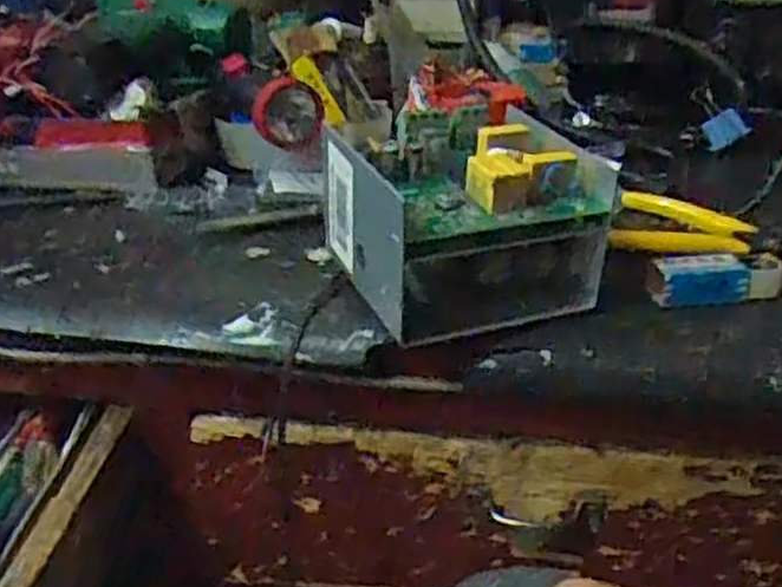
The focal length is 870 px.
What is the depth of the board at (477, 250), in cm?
44.2
